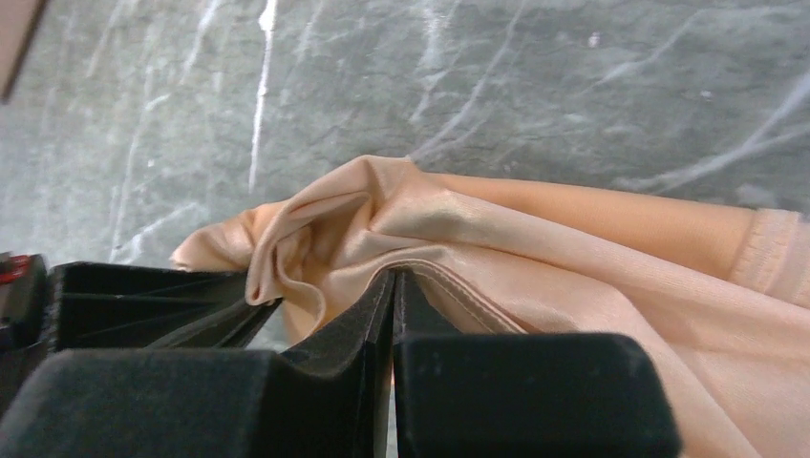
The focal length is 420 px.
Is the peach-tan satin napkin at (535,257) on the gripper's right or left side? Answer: Right.
